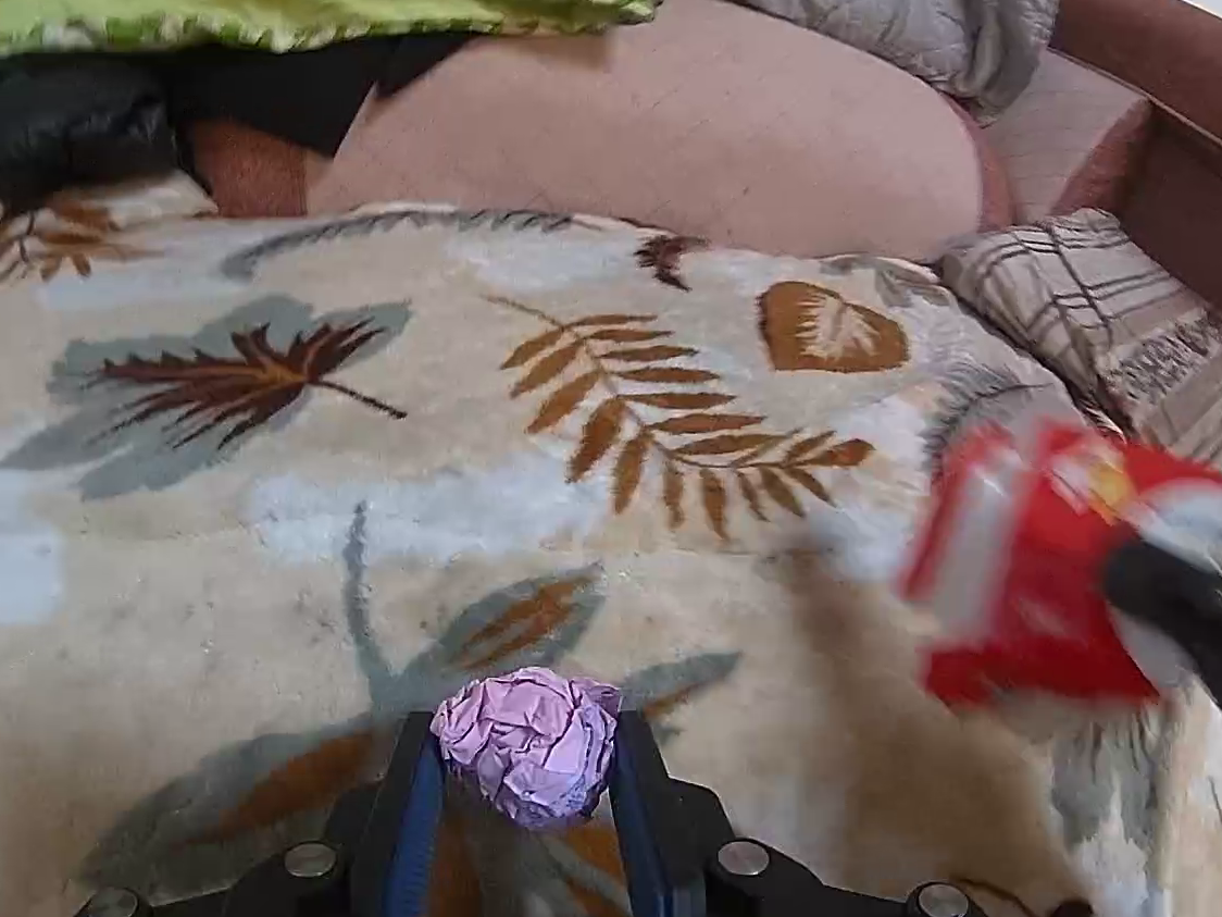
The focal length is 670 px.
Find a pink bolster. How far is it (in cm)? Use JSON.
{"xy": [672, 127], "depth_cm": 40.4}
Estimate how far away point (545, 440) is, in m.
0.227
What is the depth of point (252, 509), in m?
0.181
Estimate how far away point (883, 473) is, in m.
0.259
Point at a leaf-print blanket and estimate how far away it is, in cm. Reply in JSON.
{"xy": [119, 596], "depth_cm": 15.4}
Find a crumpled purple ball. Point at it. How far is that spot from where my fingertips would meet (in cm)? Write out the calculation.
Where the fingertips would meet: at (526, 733), depth ~ 13.1 cm
Crumpled purple ball: at (528, 746), depth ~ 10.7 cm
Ahead = object depth - fingertip depth = 10.7 - 13.1 = -2.4 cm
Right of the fingertips ~ 0.0 cm
Down from the fingertips ~ -0.4 cm
Total distance = sqrt(ahead**2 + right**2 + down**2) = sqrt((-2.4)**2 + 0.0**2 + (-0.4)**2) = 2.4 cm
